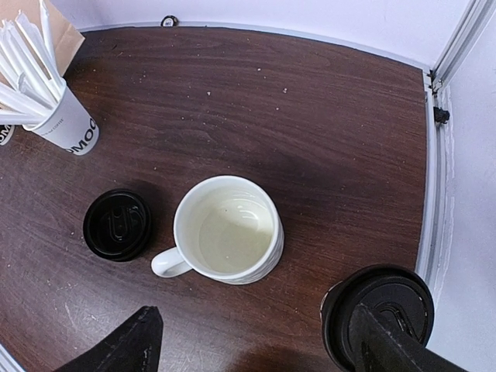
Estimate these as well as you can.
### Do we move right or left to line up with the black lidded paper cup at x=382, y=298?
right

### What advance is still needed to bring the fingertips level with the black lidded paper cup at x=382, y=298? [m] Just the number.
0.046

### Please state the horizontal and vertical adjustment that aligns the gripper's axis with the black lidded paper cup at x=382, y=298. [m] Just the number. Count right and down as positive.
0.087, 0.045

